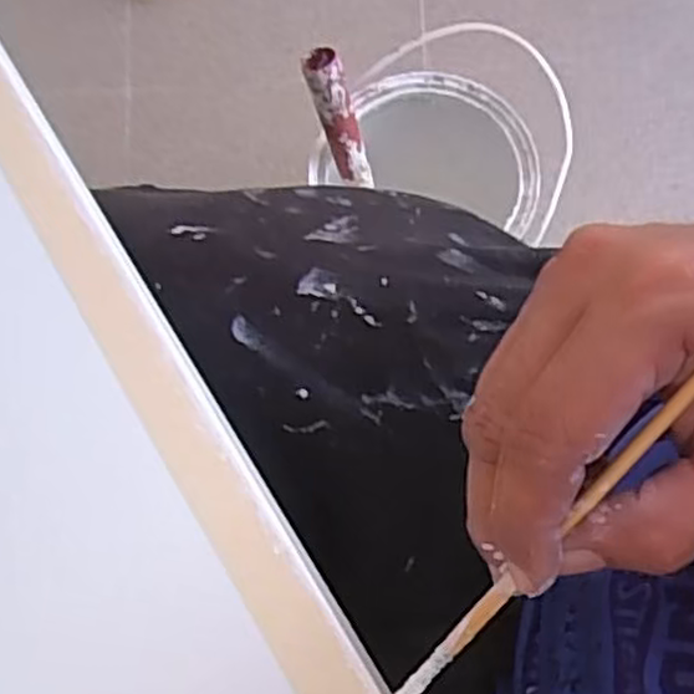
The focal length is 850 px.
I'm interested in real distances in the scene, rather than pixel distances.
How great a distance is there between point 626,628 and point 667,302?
122mm

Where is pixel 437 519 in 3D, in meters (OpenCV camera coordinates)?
(0.039, 0.076, 0.365)

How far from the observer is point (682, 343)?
204mm

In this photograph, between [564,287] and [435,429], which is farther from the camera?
[435,429]

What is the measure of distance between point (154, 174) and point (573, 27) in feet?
1.458

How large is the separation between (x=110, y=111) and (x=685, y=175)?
56.6cm

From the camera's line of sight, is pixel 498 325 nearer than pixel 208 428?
No

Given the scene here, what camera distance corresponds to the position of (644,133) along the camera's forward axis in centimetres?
84.9

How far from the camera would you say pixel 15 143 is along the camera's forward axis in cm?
38.9

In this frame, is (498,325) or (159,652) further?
(159,652)

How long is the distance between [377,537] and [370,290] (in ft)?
0.356

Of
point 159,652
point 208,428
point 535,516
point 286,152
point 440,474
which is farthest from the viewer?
point 286,152

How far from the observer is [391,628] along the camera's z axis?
0.339 meters

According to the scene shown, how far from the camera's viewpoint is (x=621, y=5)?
2.956ft

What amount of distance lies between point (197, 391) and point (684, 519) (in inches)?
7.50

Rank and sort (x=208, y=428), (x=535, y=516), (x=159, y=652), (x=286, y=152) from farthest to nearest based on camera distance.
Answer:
(x=286, y=152) > (x=159, y=652) > (x=208, y=428) > (x=535, y=516)

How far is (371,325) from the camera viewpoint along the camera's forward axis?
37.7 cm

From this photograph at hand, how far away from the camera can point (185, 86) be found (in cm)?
90.5

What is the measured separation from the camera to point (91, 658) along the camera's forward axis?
1.654 feet

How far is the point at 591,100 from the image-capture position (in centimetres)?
86.4

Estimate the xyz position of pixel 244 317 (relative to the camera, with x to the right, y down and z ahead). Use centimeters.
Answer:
(-4.5, -1.1, 37.9)

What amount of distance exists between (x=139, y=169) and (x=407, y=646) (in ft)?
2.117

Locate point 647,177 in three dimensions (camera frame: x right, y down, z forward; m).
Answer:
(0.289, -0.160, 0.835)
